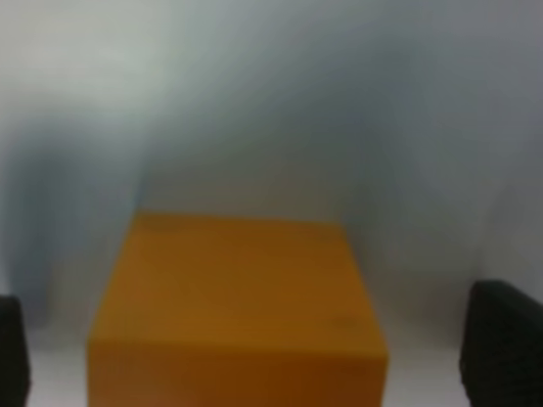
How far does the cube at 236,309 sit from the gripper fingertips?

1.0 inches

